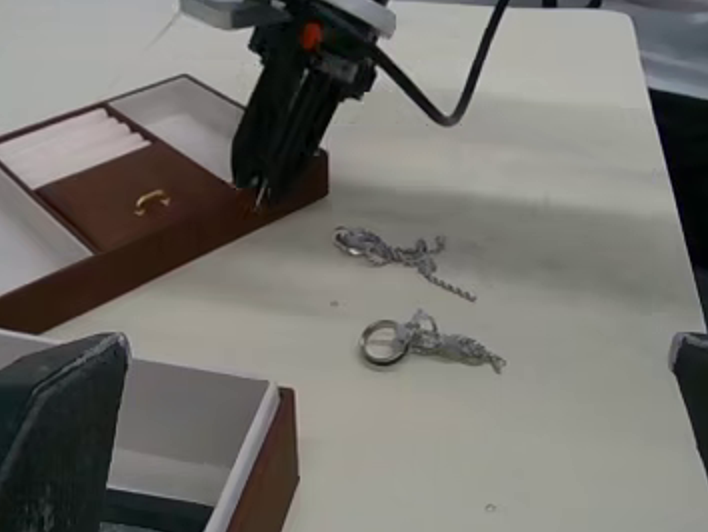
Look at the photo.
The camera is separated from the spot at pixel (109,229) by 391 mm.
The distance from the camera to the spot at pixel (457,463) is 310 mm.
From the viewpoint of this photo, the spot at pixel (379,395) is 339 mm away.
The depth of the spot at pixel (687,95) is 978 mm.
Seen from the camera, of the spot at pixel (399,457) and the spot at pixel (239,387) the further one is the spot at pixel (399,457).
